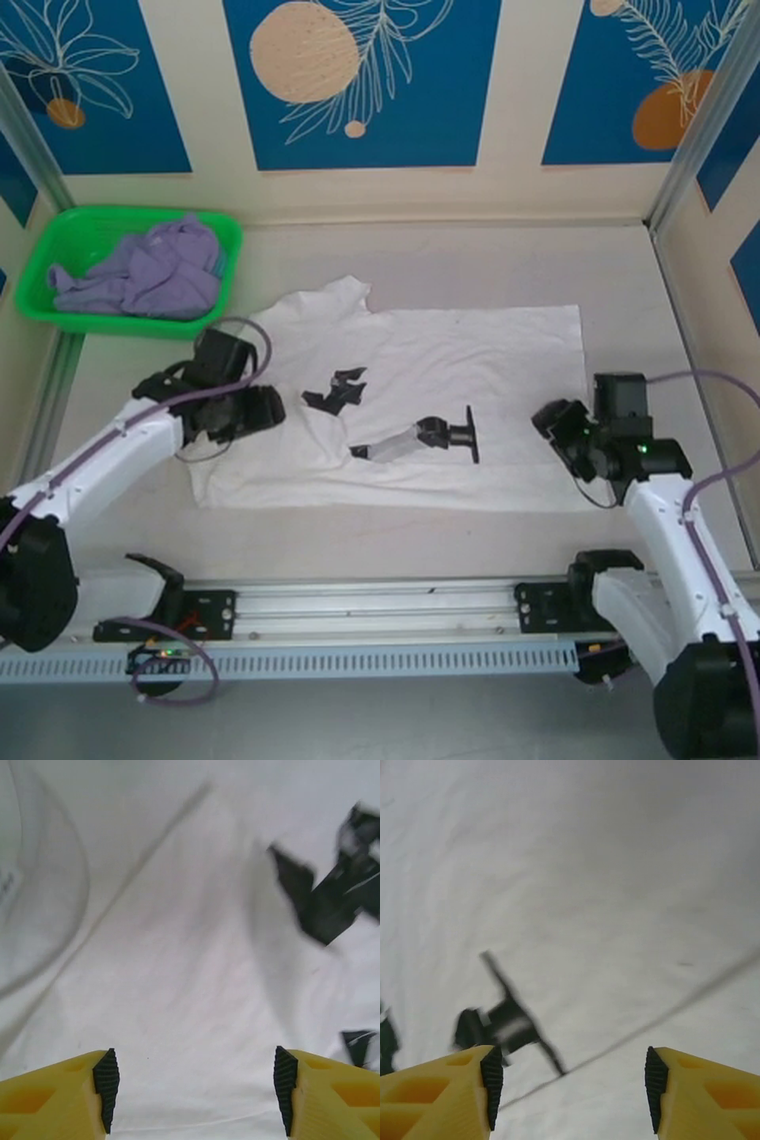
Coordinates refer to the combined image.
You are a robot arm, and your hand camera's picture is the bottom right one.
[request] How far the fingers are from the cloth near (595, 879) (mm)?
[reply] about 115 mm
